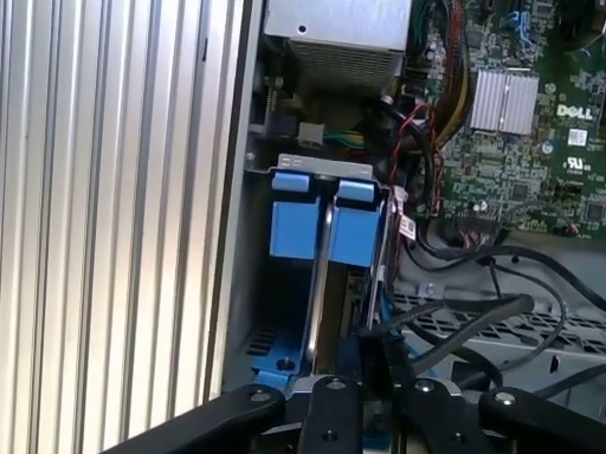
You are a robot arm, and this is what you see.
**Question:** closest to cam between the spot at pixel (438, 403) and the spot at pixel (355, 134)?
**Answer:** the spot at pixel (438, 403)

**Question:** closest to cam between the spot at pixel (226, 222) and the spot at pixel (421, 19)?
**Answer:** the spot at pixel (226, 222)

**Question:** closest to cam between the spot at pixel (1, 364) and the spot at pixel (341, 326)?
**Answer:** the spot at pixel (341, 326)

**Question:** How far are the spot at pixel (352, 280) and the spot at pixel (226, 222) from each other?
**Answer:** 6.6 cm

